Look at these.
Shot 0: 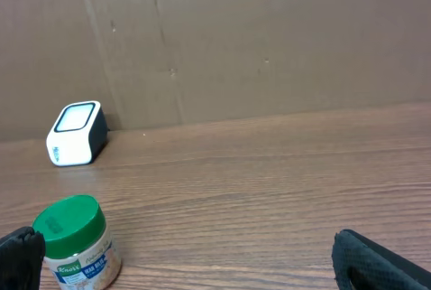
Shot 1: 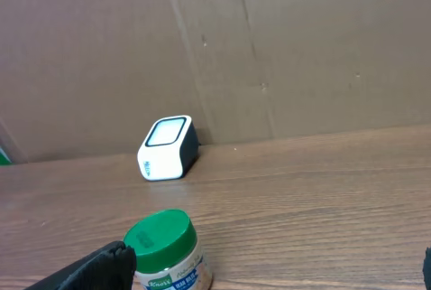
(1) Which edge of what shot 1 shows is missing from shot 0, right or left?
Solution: left
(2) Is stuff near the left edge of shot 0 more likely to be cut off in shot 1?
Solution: no
